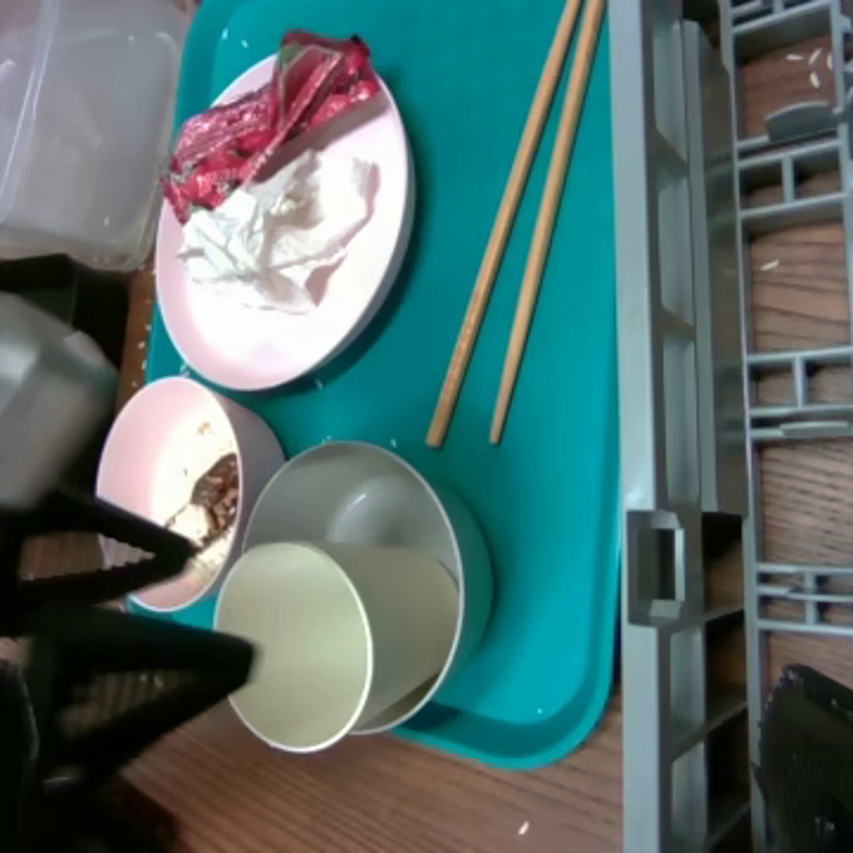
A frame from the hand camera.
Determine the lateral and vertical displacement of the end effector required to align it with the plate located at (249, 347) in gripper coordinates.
Move the gripper 8.2 cm to the left and 6.7 cm down.
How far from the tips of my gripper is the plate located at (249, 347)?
Around 34.8 cm, I'd say.
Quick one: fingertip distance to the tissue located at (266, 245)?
The tissue located at (266, 245) is 32.1 cm away.
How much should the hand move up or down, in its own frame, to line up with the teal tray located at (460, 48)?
It's 8.3 cm up in the gripper's frame.
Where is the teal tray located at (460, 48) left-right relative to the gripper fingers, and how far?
Maybe 3.0 cm to the right.
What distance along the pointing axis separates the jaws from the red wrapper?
34.1 cm ahead.
